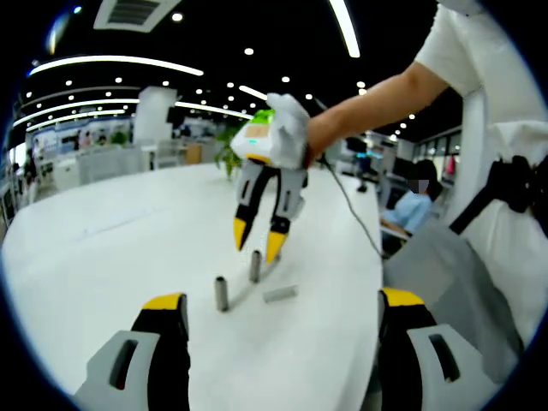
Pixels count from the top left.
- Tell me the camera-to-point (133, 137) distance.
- Approx. 3.444 m
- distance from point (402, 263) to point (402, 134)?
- Approx. 6.354 m
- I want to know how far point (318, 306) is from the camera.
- Approx. 0.241 m
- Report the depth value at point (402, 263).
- Approx. 0.306 m
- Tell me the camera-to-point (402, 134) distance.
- Approx. 4.666 m
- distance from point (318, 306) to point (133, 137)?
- Approx. 5.558 m
